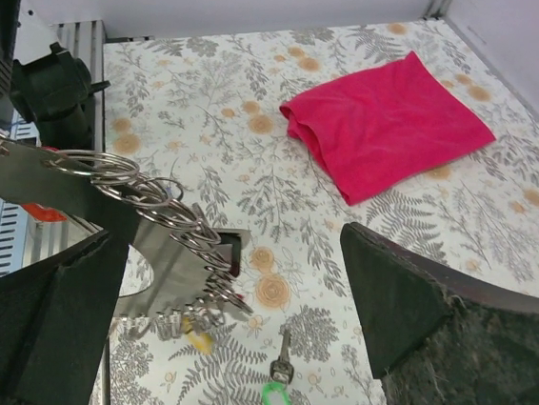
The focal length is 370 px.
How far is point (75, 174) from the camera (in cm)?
10.1
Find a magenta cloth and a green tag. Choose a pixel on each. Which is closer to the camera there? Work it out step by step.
Magenta cloth: pixel (377, 127), depth ≈ 55.5 cm
Green tag: pixel (270, 394), depth ≈ 35.9 cm
Depths: 35.9 < 55.5
Closer: green tag
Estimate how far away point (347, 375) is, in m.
0.38
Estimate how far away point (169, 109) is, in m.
0.58
